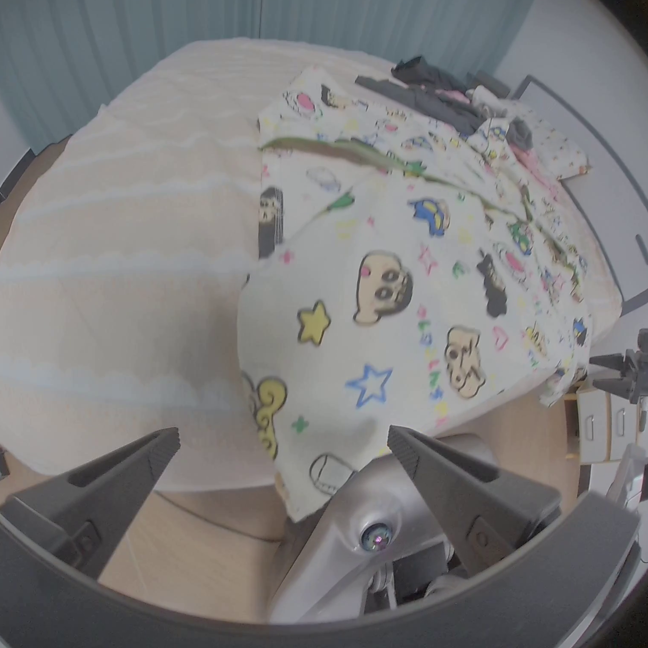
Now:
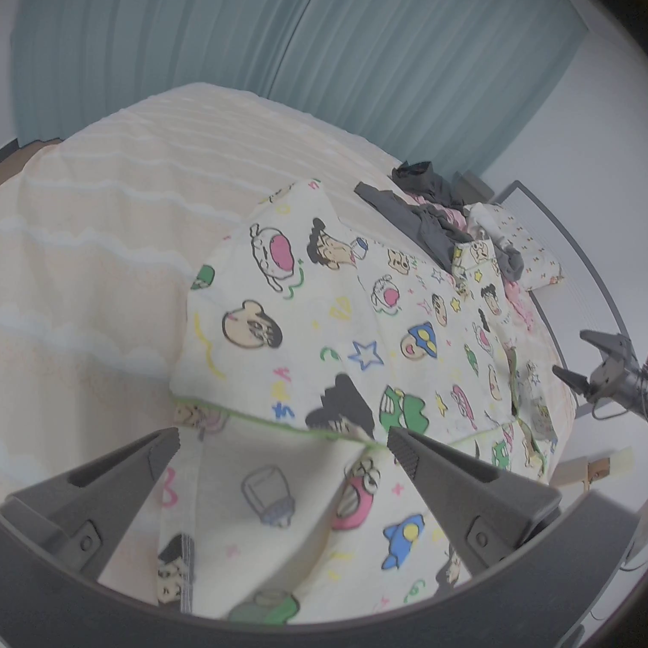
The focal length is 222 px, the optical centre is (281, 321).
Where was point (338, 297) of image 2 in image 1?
[348, 121]
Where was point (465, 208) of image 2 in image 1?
[467, 92]
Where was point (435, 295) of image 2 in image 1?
[432, 134]
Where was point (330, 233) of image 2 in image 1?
[335, 94]
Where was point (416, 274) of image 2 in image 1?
[412, 121]
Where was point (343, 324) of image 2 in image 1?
[353, 130]
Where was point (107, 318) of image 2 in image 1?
[212, 134]
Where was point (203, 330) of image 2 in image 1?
[269, 130]
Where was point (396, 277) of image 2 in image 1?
[395, 121]
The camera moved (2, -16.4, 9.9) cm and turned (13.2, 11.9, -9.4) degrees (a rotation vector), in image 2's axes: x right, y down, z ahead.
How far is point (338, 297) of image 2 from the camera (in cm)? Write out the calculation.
Match in image 1: (348, 121)
Lens distortion: too large to triangulate
Estimated depth ≈ 18.7 cm
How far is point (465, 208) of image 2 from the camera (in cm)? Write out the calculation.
Match in image 1: (467, 92)
Lens distortion: too large to triangulate
Estimated depth ≈ 52.3 cm
